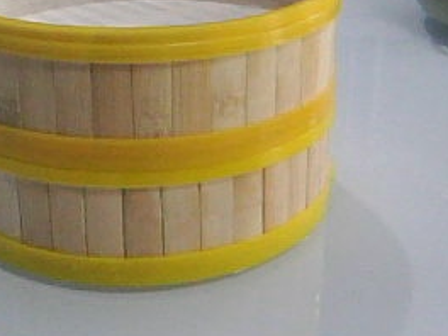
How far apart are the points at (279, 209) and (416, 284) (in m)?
0.076
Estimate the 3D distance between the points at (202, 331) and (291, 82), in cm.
12.4
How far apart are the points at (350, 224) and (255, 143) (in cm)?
10.2
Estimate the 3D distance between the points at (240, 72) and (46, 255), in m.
0.128
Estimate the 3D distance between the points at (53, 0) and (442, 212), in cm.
27.3
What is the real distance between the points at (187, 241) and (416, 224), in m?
0.141
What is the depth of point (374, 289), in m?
0.406
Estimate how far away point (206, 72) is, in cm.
36.9
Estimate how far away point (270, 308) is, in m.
0.393
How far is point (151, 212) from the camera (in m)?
0.387
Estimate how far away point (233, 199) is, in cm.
39.7
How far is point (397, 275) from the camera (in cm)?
41.5
